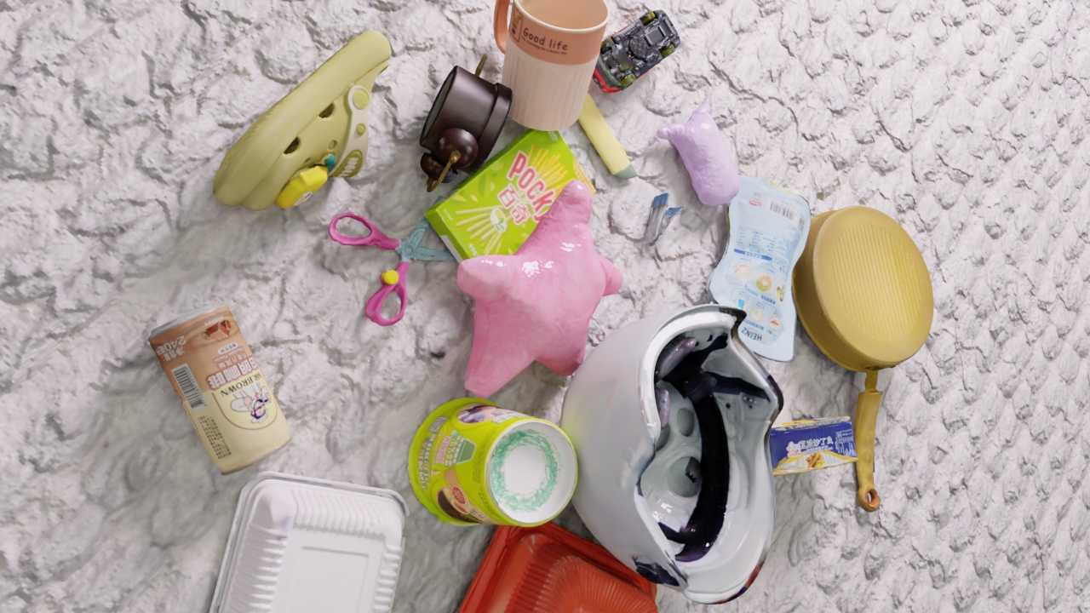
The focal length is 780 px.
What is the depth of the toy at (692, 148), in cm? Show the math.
Opposite edges: (681, 123), (729, 203)
Physical span ≈ 9.9 cm
Span in pixels = √((729 - 681)² + (203 - 123)²) = 93 px
Depth = focal length · physical span / span in pixels = 780 · 9.9 / 93 = 83.0 cm
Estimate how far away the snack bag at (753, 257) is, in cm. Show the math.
Opposite edges: (771, 183), (750, 350)
Physical span ≈ 18.2 cm
Span in pixels = √((771 - 750)² + (350 - 183)²) = 168 px
Depth = focal length · physical span / span in pixels = 780 · 18.2 / 168 = 84.5 cm
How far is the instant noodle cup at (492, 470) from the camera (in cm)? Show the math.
Opposite edges: (407, 461), (577, 461)
Physical span ≈ 13.7 cm
Span in pixels = 577 - 407 = 170 px
Depth = focal length · physical span / span in pixels = 780 · 13.7 / 170 = 62.9 cm
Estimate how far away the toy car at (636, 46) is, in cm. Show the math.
Opposite edges: (593, 79), (671, 21)
Physical span ≈ 9.8 cm
Span in pixels = √((671 - 593)² + (79 - 21)²) = 97 px
Depth = focal length · physical span / span in pixels = 780 · 9.8 / 97 = 78.8 cm
